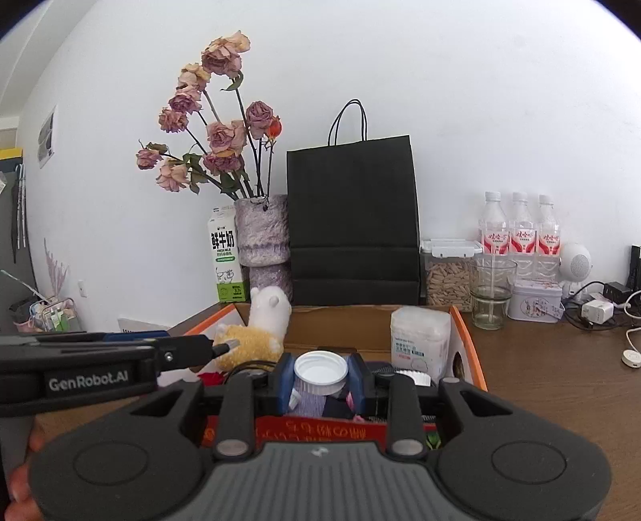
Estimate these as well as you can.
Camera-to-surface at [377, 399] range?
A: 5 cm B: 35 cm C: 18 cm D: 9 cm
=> D
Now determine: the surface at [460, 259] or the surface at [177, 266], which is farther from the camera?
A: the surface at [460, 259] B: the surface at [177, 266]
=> B
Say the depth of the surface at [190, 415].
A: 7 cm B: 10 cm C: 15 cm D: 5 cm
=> A
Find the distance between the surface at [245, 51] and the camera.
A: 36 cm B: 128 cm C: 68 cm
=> A
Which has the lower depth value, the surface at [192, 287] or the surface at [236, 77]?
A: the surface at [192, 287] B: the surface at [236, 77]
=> B
